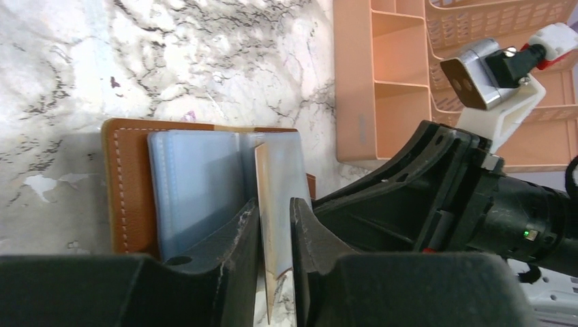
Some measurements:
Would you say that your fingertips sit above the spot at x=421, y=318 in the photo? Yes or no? Yes.
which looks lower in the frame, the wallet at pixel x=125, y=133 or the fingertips The fingertips.
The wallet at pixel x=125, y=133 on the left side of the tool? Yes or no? Yes.
